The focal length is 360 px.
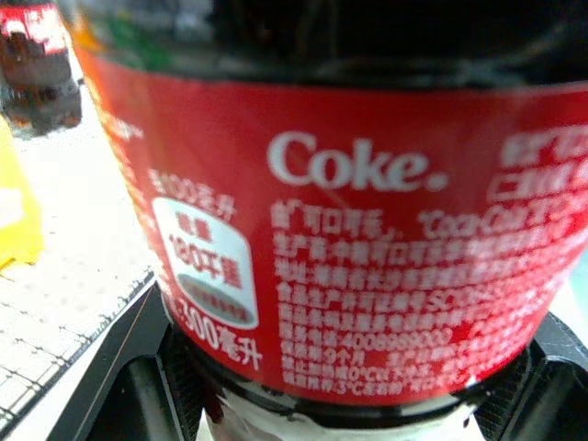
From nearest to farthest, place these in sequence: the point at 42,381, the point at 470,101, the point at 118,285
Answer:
the point at 470,101 → the point at 42,381 → the point at 118,285

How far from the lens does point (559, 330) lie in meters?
0.063

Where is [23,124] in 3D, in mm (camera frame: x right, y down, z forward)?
(-218, -80, 289)

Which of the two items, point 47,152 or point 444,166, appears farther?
point 47,152

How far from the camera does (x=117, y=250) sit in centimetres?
21.2

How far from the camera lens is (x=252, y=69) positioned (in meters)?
0.035

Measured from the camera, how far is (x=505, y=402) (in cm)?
6.4

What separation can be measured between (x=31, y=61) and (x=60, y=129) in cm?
5.8

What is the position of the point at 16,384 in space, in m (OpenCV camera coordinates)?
(-0.116, 0.068, 0.150)

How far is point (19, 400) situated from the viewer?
0.478 ft

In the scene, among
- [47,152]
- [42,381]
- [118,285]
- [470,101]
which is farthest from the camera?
[47,152]

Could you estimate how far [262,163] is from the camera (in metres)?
0.039

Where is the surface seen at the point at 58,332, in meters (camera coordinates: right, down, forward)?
(-0.112, 0.052, 0.170)

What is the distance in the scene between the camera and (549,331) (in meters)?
0.063

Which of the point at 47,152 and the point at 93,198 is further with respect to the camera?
the point at 47,152

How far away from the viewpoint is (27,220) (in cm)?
18.3

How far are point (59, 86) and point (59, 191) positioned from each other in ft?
0.315

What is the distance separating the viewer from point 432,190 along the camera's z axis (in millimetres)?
39

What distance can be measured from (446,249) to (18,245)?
0.701ft

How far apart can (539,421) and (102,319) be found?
18.0 cm

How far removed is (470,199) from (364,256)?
0.045 feet
